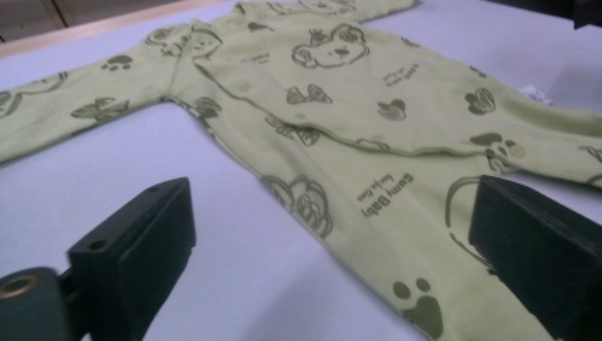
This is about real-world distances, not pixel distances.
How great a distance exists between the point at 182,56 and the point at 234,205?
185 millimetres

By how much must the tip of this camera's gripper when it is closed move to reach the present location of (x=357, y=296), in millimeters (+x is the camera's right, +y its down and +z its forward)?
(17, 54, 35)

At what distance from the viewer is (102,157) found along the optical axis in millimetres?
210

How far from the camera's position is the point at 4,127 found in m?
0.22

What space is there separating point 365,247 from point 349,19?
0.31 meters

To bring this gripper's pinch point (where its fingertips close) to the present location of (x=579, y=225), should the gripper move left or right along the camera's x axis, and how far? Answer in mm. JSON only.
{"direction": "right", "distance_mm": 51}

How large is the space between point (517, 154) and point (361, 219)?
0.12 m

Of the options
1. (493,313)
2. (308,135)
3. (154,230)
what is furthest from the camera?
(308,135)

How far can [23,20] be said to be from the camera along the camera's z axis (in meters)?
1.07

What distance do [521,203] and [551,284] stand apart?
1.9cm

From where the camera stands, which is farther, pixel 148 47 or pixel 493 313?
pixel 148 47

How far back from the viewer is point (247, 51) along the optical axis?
312 mm

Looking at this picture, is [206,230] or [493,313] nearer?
[493,313]

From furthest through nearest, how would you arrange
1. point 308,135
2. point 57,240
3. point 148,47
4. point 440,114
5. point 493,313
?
point 148,47 → point 440,114 → point 308,135 → point 57,240 → point 493,313

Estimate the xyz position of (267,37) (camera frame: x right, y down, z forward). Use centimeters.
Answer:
(-3.6, -14.1, 32.7)

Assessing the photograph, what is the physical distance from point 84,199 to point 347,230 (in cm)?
15.7

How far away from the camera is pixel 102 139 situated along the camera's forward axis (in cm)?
22.2

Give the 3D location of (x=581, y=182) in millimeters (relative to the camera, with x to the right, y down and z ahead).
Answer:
(172, 8, 187)

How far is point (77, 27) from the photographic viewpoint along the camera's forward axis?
40.4 cm

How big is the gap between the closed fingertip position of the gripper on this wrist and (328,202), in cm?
6.3

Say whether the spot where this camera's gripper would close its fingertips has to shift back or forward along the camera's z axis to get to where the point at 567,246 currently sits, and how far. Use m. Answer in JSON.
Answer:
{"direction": "back", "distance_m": 0.051}

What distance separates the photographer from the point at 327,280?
15.4 cm

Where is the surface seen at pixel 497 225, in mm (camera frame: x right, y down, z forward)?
(52, 15, 81)

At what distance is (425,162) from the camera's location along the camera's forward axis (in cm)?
20.0

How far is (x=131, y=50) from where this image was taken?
1.002 feet

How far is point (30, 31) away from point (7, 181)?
51.09 inches

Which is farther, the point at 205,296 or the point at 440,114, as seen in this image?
the point at 440,114
